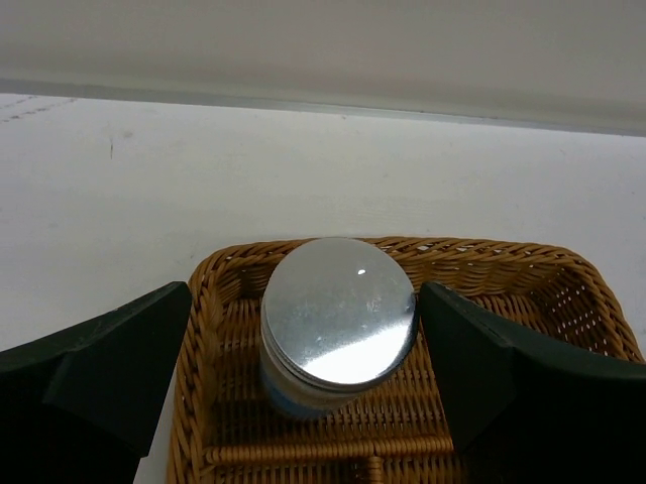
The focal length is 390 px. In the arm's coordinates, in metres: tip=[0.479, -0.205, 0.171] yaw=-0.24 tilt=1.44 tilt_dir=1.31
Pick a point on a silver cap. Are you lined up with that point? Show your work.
Silver cap: at (339, 323)
Where the gripper would land if it went straight down: (303, 291)
Gap right in the picture ≈ 0.013 m
Gap up in the picture ≈ -0.013 m
Picture right, in the arm's axes = (cos(yaw), sin(yaw)) = (cos(-0.24), sin(-0.24)) = (0.971, -0.238)
Picture up, in the arm's axes = (-sin(yaw), cos(yaw)) = (0.238, 0.971)
Move = gap right × picture right + gap up × picture up = 0.013 × (0.971, -0.238) + (-0.013) × (0.238, 0.971) = (0.010, -0.016) m
Target = tip + move = (0.479, -0.205) + (0.010, -0.016) = (0.489, -0.221) m
Length of the move = √(0.010² + (-0.016)²) = 0.019 m
Lined up (within 0.02 m)? 0.019 < 0.02, so yes
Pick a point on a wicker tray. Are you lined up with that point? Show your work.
Wicker tray: at (207, 441)
Where the gripper would land if it went straight down: (303, 291)
Gap right in the picture ≈ -0.038 m
Gap up in the picture ≈ -0.041 m
Picture right, in the arm's axes = (cos(yaw), sin(yaw)) = (cos(-0.24), sin(-0.24)) = (0.971, -0.238)
Picture up, in the arm's axes = (-sin(yaw), cos(yaw)) = (0.238, 0.971)
Move = gap right × picture right + gap up × picture up = -0.038 × (0.971, -0.238) + (-0.041) × (0.238, 0.971) = (-0.047, -0.031) m
Target = tip + move = (0.479, -0.205) + (-0.047, -0.031) = (0.432, -0.236) m
Length of the move = √((-0.047)² + (-0.031)²) = 0.056 m
Lined up (within 0.02 m)? 0.056 ≥ 0.02, so no
